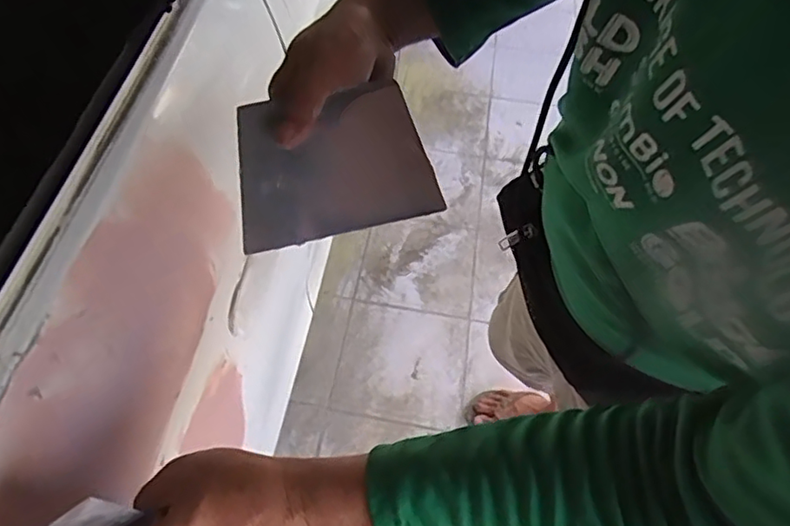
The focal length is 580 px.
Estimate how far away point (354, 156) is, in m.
0.396
